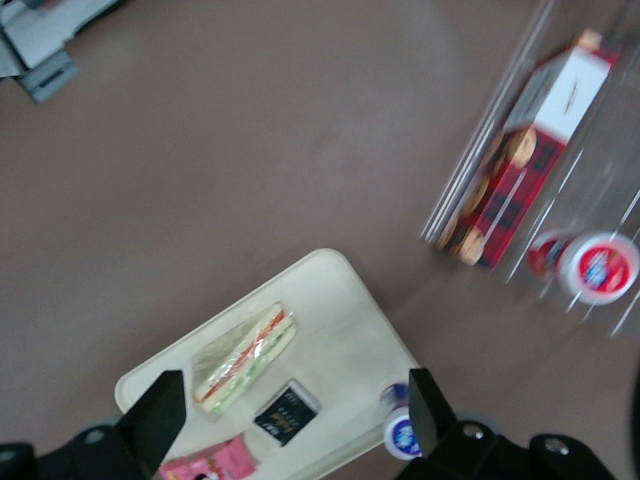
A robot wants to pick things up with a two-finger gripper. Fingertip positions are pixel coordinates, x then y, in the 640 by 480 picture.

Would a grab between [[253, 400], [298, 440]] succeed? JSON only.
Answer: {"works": true}

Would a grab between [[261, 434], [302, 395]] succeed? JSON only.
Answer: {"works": false, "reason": "finger_hits_object"}

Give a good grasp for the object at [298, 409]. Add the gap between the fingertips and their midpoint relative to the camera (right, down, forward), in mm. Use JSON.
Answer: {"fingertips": [[268, 389], [307, 428]], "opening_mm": 75, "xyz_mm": [-49, 229, 522]}

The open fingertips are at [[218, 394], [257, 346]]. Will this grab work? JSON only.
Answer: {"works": false, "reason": "finger_hits_object"}

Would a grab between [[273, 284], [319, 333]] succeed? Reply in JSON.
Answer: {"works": false, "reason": "misses"}

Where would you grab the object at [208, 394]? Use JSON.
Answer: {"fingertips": [[214, 345], [252, 403]]}

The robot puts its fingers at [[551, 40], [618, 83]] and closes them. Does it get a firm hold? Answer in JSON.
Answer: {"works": false, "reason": "off_balance"}

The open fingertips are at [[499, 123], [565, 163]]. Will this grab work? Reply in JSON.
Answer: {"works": true}

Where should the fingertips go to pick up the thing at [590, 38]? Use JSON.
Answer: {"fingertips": [[481, 156], [559, 170]]}

